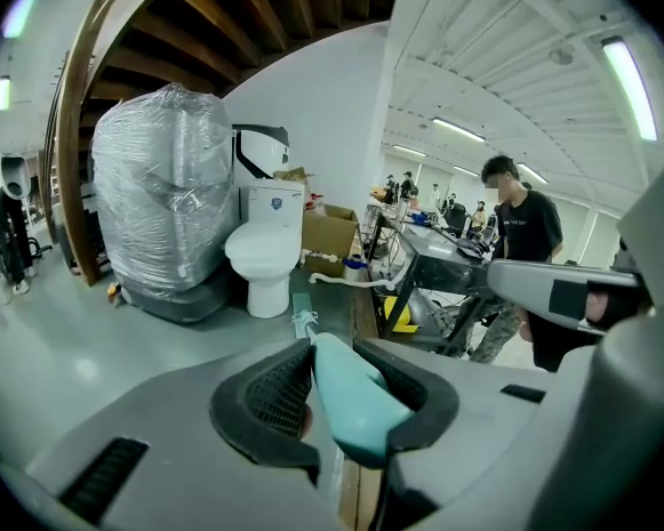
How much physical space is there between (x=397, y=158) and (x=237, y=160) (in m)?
6.799

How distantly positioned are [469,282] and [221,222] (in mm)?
1302

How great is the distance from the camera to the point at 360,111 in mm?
1352

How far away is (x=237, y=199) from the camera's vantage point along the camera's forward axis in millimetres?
955

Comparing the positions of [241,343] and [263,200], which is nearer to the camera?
[241,343]

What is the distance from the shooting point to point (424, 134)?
3.915 m

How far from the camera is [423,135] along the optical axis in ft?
13.167

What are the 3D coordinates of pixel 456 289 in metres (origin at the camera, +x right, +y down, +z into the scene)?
(0.590, 0.120, 0.724)

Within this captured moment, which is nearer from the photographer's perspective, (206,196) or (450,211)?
(206,196)

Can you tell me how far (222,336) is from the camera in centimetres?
82.0

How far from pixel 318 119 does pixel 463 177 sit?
718.7cm

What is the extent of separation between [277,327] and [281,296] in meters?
0.185

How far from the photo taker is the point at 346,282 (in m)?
1.453

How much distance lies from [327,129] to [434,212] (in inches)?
50.73

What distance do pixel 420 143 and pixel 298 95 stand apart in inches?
205.79

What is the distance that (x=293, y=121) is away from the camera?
138.3 cm

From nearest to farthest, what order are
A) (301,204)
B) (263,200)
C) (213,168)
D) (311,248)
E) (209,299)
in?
(213,168) → (209,299) → (263,200) → (301,204) → (311,248)

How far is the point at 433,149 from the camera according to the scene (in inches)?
184.80

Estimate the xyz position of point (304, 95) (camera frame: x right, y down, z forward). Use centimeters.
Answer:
(-26.8, -167.9, 125.9)

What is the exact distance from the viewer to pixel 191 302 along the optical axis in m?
0.719

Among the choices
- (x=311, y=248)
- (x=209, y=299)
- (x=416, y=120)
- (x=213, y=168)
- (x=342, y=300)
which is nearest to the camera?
(x=213, y=168)

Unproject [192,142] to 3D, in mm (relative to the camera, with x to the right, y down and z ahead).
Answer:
(-587, -511, 505)

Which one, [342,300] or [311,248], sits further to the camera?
[311,248]
